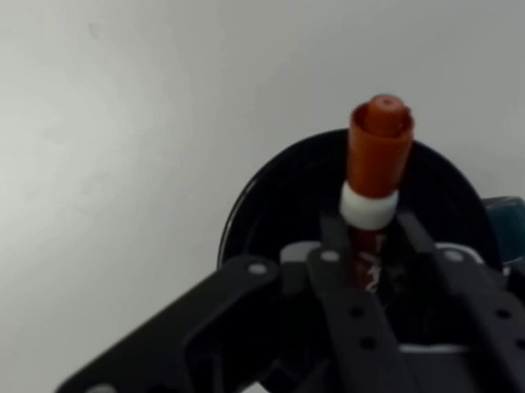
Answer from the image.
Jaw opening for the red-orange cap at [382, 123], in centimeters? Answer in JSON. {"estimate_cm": 1.7}
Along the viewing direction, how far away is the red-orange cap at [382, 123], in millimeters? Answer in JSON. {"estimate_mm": 132}
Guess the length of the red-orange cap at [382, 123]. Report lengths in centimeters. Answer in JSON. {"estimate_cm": 3.0}
